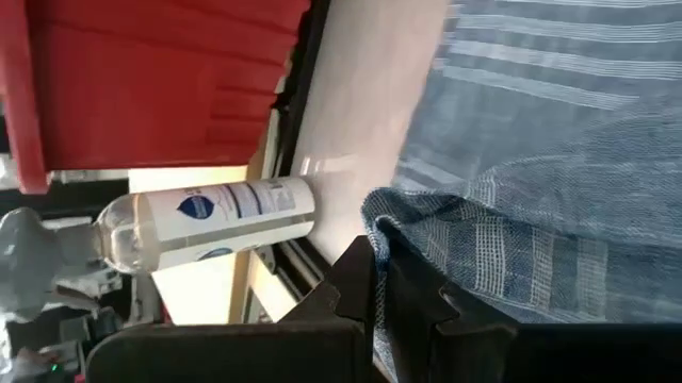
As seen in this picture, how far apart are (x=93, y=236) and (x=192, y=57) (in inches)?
6.61

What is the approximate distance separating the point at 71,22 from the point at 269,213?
0.206m

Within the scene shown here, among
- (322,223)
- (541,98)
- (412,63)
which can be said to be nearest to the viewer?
(541,98)

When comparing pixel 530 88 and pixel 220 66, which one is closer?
pixel 530 88

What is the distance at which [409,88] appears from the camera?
0.287 metres

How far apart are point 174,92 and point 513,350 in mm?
325

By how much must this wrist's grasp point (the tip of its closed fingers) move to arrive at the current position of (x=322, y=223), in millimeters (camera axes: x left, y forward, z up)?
(35, 291, -14)

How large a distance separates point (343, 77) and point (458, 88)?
13.5 centimetres

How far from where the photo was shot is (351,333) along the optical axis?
35 millimetres

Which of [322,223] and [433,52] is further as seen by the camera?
[322,223]

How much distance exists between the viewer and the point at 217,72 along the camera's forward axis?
0.305 m

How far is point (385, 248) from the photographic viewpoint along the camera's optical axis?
0.092 meters

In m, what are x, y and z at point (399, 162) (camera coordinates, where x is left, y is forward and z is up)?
(-0.047, 0.296, 0.028)

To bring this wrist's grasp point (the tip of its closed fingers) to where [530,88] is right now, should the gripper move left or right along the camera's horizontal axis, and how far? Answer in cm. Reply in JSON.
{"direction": "right", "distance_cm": 10.3}

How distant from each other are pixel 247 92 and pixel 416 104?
16.4cm

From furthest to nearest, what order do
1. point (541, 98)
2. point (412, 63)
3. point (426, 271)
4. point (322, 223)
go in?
point (322, 223)
point (412, 63)
point (541, 98)
point (426, 271)

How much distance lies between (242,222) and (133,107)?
133 mm

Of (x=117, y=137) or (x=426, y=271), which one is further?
(x=117, y=137)

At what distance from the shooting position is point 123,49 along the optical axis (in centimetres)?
25.2

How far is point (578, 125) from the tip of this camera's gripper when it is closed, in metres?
0.159

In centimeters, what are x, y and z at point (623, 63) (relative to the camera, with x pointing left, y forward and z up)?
(-14.2, 17.3, 6.7)

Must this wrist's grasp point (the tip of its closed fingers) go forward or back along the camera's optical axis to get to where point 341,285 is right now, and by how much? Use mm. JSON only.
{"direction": "back", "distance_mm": 37}

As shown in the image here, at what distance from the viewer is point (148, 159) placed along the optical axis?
0.325 m

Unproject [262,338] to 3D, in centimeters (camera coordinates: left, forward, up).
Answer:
(0.8, 3.5, -1.5)

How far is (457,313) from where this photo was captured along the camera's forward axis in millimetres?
60

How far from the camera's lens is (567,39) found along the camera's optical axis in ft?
0.620

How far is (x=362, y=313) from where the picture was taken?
0.061 m
